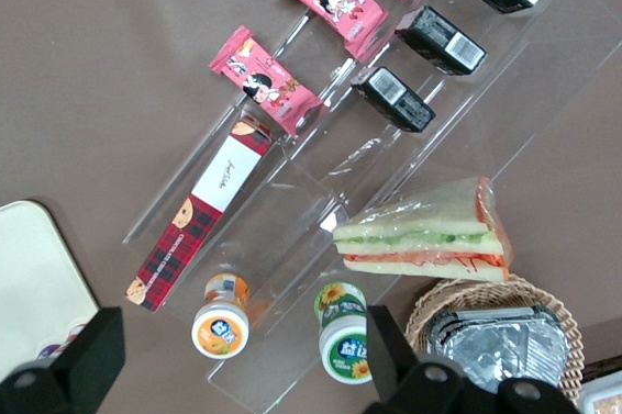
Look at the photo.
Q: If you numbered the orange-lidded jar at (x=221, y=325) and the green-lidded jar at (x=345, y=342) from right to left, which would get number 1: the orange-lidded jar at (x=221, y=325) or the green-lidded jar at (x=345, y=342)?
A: The green-lidded jar.
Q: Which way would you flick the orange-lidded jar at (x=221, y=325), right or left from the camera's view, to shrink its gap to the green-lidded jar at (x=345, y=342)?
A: Right.
